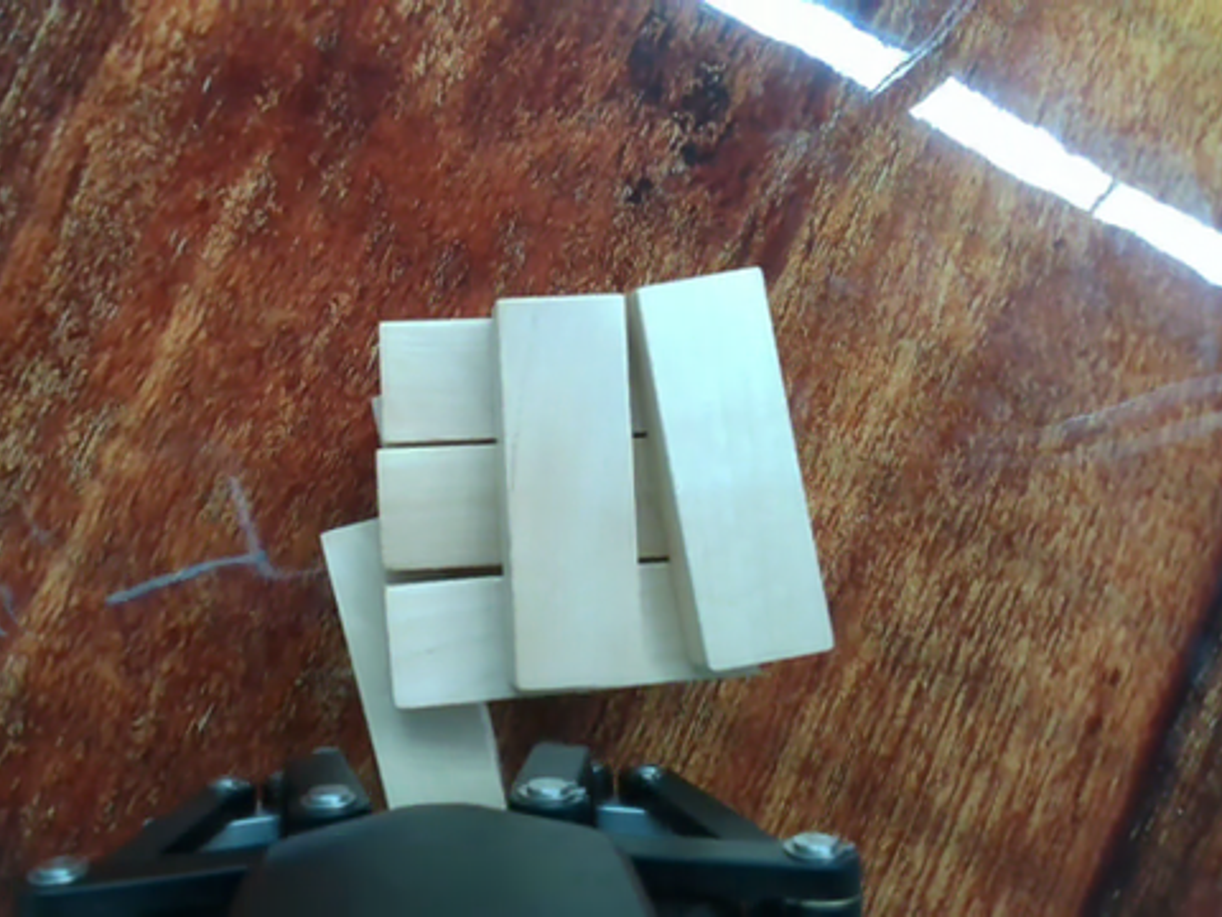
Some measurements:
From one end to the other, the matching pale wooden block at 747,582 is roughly 3 inches.
